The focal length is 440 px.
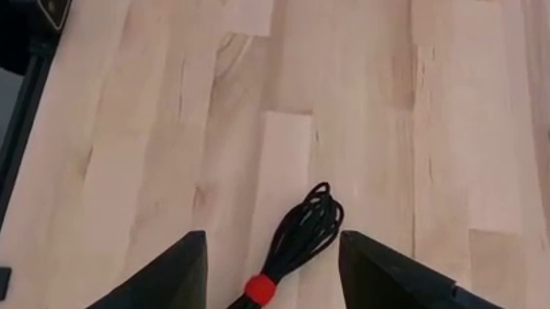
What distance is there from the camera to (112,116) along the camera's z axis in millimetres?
371

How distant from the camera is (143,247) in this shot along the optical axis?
33.2 cm

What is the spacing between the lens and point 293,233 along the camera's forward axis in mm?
335

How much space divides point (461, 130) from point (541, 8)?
17.6cm

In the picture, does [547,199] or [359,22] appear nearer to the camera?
[547,199]

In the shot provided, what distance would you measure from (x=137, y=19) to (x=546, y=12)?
41.0 centimetres

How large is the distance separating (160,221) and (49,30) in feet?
0.656

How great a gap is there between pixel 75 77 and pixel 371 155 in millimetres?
272

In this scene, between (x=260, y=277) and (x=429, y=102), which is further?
(x=429, y=102)

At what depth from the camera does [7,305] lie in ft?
0.993

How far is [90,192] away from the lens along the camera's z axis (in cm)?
34.3

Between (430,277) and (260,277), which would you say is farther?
(260,277)

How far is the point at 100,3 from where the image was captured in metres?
0.413

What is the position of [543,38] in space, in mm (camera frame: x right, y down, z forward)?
(264, -114, 459)

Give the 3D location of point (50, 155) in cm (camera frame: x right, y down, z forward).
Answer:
(-18.9, 0.0, 35.0)

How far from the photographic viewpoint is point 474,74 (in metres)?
0.433

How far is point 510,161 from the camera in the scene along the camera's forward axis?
403 millimetres

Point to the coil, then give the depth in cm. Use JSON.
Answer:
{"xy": [273, 269], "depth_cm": 31.9}
